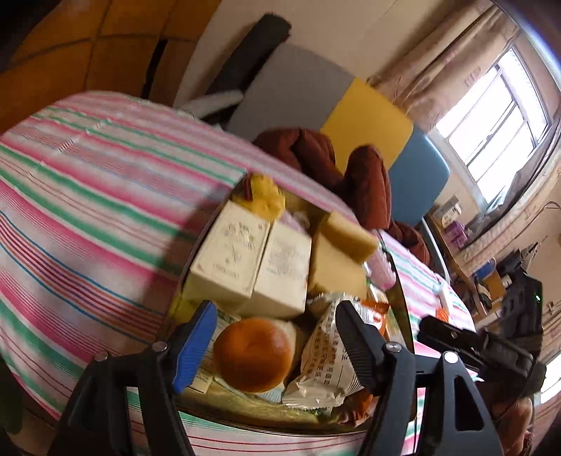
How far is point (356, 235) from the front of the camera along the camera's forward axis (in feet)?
0.77

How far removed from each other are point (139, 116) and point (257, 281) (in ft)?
1.35

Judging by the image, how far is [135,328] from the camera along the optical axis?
138mm

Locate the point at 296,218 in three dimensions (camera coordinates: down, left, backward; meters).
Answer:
(-0.036, -0.028, -0.296)

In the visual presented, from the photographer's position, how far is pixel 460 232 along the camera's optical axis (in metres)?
1.12

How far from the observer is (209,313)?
0.10 m

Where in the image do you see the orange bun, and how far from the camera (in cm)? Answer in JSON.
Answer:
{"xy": [252, 354], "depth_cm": 11.3}

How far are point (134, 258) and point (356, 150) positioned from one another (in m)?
0.51

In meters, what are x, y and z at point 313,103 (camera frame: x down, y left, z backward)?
(-0.583, -0.157, -0.748)

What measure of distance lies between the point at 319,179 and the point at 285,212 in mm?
261

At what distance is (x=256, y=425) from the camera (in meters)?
0.13

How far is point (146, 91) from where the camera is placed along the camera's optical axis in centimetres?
68.6

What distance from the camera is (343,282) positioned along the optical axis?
20.1cm

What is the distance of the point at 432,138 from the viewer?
95.3cm

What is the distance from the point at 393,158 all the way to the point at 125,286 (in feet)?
3.45

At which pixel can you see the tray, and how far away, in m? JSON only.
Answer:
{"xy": [403, 302], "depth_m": 0.253}

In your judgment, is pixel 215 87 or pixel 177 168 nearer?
pixel 177 168

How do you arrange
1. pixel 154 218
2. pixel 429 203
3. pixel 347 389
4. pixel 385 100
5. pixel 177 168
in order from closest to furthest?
pixel 347 389 → pixel 154 218 → pixel 177 168 → pixel 385 100 → pixel 429 203

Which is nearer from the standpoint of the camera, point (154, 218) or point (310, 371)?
point (310, 371)
